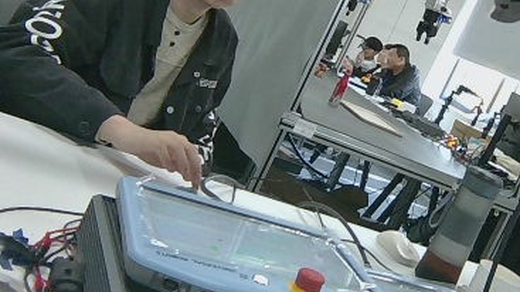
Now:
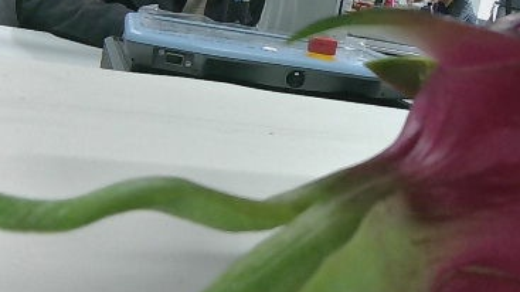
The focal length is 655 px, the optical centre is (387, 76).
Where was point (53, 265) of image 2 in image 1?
out of view
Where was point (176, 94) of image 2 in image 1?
out of view
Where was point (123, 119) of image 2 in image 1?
out of view
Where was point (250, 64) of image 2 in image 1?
out of view
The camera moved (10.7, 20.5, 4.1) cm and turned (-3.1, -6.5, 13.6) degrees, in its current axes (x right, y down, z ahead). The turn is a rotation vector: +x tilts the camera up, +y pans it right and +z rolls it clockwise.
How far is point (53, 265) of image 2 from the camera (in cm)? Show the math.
Match in image 1: out of view, so can't triangulate
Depth by eye: about 18.4 cm
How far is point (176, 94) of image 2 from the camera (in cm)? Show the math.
Match in image 1: out of view, so can't triangulate
Depth by eye: about 42.8 cm
